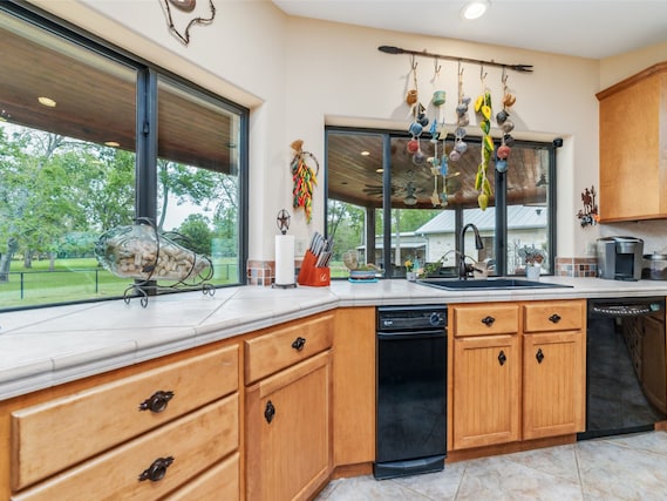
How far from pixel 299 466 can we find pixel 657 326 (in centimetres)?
216

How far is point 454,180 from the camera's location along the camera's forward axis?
8.41ft

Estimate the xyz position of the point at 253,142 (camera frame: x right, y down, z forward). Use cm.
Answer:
(-49, -66, 202)

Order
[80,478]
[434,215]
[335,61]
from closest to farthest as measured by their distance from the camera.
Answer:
[80,478] < [335,61] < [434,215]

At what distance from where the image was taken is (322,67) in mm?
2132

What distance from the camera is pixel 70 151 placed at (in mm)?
1295

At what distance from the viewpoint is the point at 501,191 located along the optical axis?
8.69ft

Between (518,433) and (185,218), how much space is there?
6.90 ft

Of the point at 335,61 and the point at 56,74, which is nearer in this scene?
the point at 56,74

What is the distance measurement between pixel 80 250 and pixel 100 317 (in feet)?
1.51

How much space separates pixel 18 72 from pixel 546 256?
3.29m

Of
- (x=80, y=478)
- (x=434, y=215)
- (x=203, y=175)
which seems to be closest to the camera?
(x=80, y=478)

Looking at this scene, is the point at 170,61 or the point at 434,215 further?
the point at 434,215

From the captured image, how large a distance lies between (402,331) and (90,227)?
4.79 ft

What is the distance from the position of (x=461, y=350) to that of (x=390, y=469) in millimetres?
683

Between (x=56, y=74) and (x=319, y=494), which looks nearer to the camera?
(x=56, y=74)

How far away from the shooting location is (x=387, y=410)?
161 centimetres

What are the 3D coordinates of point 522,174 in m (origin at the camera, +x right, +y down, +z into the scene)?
(1.53, -0.62, 2.71)

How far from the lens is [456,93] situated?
7.74 ft

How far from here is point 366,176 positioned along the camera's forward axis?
2.43 metres

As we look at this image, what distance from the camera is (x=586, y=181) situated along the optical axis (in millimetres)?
2586

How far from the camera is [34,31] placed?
3.98 feet

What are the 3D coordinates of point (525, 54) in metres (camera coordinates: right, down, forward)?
(1.42, -1.45, 2.47)
